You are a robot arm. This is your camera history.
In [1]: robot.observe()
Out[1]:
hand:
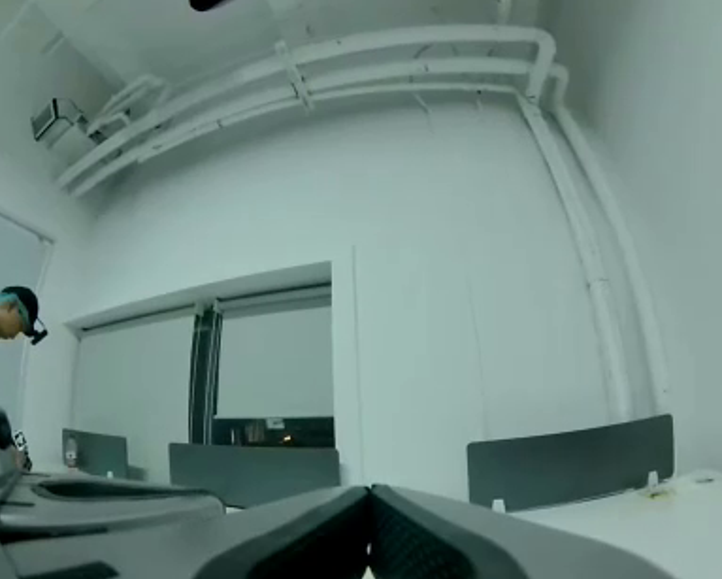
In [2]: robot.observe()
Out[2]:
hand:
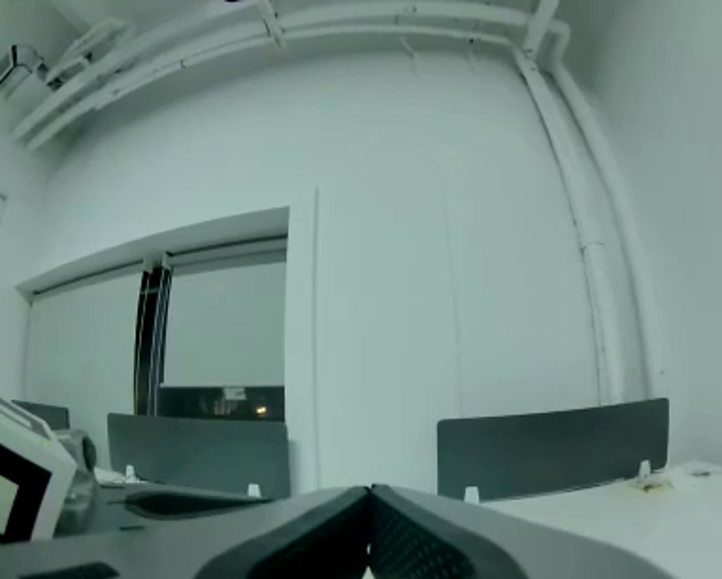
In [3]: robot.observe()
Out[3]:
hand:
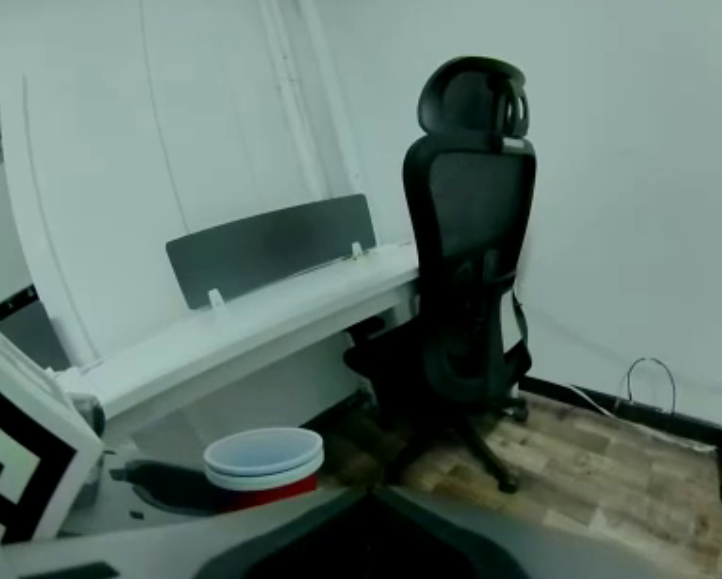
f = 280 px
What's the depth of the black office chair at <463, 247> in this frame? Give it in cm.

About 65.6 centimetres

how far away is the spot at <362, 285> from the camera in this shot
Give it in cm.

About 58.8 centimetres

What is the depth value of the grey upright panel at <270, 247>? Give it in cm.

About 103.0 centimetres

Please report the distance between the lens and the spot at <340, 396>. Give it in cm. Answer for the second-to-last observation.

About 85.1 centimetres

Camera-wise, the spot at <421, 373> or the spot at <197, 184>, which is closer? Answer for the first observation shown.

The spot at <421, 373>

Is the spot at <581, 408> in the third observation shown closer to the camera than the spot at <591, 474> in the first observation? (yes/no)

No

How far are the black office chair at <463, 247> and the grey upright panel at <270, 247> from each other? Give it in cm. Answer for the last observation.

About 67.7 centimetres

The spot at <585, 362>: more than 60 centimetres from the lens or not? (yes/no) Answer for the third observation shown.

Yes

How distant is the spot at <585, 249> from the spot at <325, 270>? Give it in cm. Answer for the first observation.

About 113.0 centimetres

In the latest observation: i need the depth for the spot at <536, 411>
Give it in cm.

About 103.6 centimetres

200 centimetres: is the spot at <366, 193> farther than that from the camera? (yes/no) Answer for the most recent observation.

No

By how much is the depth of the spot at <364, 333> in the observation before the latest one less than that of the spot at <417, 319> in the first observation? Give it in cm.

18.5 centimetres

